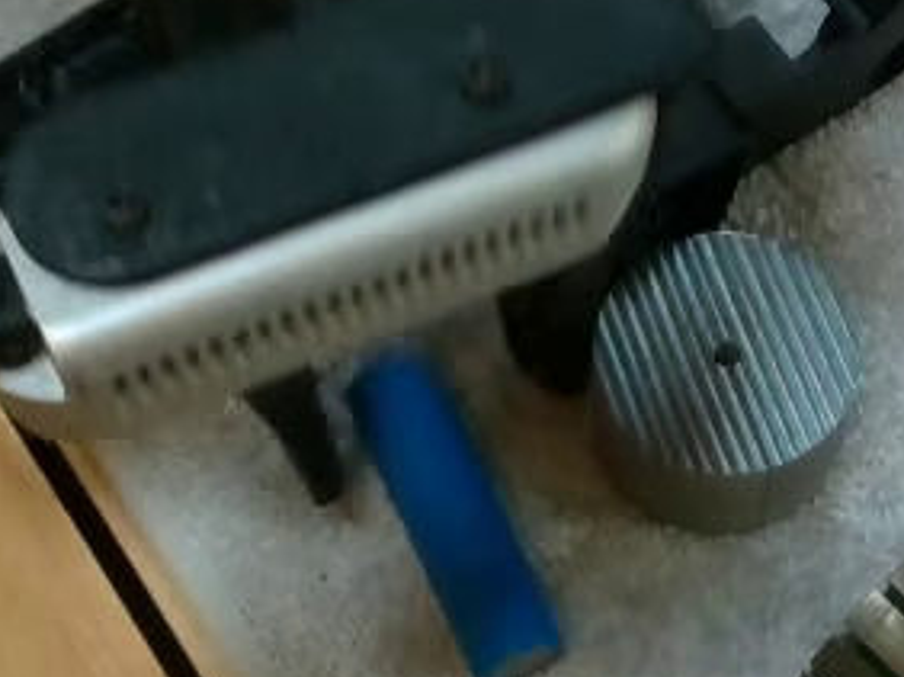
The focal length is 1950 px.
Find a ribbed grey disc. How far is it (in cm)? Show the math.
Location: (726, 348)
Endpoints: (727, 232), (727, 531)
Size in pixels = 531 - 232 = 299 px
True size ≈ 5.5 cm
Distance = focal length × true size / size in pixels = 1950 × 5.5 / 299 = 35.9 cm
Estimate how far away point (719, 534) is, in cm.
37.2
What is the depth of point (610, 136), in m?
0.23
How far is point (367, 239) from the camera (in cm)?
22.0
